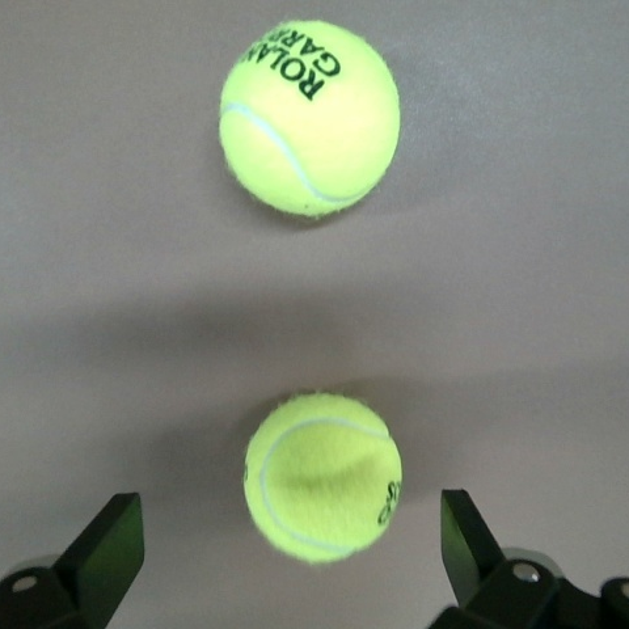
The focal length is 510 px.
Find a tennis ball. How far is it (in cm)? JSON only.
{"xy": [324, 461], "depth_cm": 19.3}
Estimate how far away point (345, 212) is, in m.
0.23
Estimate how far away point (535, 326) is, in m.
0.24
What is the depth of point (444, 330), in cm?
23.6
